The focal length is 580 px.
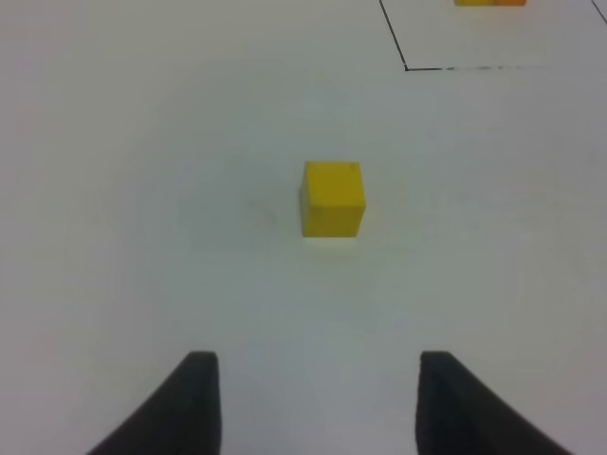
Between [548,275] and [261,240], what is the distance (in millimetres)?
205

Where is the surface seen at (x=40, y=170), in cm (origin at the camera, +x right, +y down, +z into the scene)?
(-19.2, -4.0, 42.7)

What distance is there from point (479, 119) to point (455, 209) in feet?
0.335

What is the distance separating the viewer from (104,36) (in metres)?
0.515

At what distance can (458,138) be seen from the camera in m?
0.480

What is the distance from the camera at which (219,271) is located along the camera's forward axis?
0.392m

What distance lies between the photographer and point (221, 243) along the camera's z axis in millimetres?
405

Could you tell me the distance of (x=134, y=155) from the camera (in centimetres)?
44.2

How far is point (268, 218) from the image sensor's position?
1.376ft

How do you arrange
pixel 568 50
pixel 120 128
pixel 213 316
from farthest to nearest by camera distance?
pixel 568 50
pixel 120 128
pixel 213 316

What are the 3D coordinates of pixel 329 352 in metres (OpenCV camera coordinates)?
(0.017, 0.081, 0.366)

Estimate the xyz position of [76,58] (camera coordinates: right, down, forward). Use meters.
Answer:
(-0.192, -0.142, 0.496)

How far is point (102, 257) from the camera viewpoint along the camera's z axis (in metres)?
0.391

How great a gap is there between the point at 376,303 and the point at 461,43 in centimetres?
29.5

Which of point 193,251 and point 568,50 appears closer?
point 193,251

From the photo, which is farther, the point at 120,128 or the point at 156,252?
the point at 120,128

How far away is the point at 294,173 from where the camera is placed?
0.445 m

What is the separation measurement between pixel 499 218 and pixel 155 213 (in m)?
0.255

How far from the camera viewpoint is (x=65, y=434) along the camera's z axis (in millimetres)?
326

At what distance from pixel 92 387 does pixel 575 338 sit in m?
0.307

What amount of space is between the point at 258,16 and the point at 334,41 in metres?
0.077

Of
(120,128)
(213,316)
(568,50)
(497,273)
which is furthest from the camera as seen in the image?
(568,50)

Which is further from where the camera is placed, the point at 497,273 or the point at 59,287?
the point at 497,273
